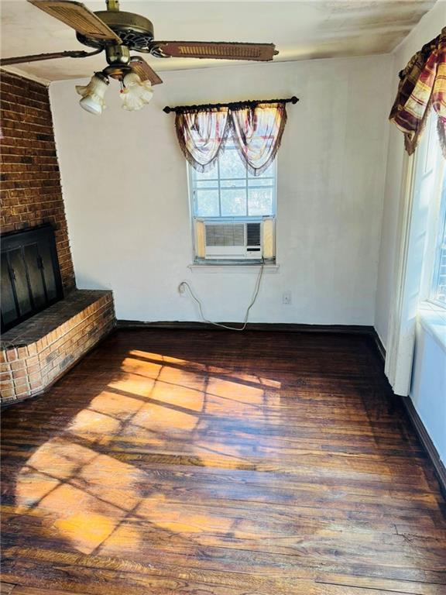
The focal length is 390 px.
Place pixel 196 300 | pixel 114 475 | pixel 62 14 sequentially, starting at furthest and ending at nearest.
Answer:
1. pixel 196 300
2. pixel 114 475
3. pixel 62 14

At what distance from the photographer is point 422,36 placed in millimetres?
2461

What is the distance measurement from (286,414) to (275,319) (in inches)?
59.0

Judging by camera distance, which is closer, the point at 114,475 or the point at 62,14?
the point at 62,14

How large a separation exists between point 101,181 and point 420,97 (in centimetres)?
293

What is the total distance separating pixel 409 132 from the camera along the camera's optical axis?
2252mm

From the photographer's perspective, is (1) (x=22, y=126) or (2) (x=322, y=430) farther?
(1) (x=22, y=126)

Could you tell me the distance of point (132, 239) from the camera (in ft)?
13.3

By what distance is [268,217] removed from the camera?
3756 millimetres

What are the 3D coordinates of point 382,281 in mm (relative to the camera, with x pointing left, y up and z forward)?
(-1424, 142, 3516)

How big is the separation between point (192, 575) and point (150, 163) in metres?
3.32

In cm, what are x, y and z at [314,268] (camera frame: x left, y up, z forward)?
(-89, 28, 381)

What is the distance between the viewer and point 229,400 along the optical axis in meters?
2.85

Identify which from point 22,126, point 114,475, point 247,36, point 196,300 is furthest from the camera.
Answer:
point 196,300

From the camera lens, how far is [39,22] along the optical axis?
7.49 feet

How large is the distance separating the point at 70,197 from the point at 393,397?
3480mm

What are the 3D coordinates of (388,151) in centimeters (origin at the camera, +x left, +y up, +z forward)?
(-143, 126, 339)

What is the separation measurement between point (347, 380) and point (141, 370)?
1690mm

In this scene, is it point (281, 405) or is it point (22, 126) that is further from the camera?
point (22, 126)

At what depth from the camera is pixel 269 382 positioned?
3.08 m

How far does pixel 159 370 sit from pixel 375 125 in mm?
2812

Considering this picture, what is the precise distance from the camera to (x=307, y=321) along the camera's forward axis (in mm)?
3990

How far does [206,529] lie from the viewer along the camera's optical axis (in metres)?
1.83
